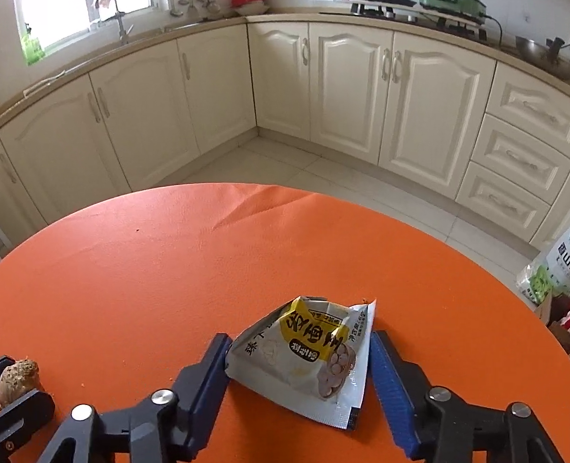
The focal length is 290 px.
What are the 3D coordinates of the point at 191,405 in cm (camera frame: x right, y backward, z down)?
(-2.8, -7.0, 5.0)

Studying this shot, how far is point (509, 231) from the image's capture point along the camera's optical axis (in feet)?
3.442

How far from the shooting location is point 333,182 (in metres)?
1.439

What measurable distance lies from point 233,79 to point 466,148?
1.251 meters

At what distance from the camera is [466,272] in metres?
0.149

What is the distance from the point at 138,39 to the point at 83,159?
89.1 centimetres

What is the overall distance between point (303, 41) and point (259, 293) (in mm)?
1449

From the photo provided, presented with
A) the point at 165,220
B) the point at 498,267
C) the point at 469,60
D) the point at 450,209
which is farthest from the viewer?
the point at 450,209

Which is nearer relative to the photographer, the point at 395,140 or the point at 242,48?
the point at 395,140

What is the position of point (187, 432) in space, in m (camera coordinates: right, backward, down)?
(-0.027, -0.062, 0.053)

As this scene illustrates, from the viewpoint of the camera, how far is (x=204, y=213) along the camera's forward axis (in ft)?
0.648

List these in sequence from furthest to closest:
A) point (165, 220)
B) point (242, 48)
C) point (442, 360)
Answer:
1. point (242, 48)
2. point (165, 220)
3. point (442, 360)

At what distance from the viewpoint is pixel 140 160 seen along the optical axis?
4.227ft

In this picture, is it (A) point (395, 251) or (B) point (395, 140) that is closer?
(A) point (395, 251)

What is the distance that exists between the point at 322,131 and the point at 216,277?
1481mm

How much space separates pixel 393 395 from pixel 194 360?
3.58 inches

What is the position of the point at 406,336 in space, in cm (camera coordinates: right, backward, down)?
(5.9, -12.5, 5.0)

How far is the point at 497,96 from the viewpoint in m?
0.794

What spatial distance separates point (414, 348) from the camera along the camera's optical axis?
12.0cm

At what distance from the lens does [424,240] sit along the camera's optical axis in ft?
0.552

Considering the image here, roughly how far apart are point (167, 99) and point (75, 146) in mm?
499

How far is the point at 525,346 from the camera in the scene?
110 mm

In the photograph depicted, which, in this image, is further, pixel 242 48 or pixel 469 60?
pixel 242 48
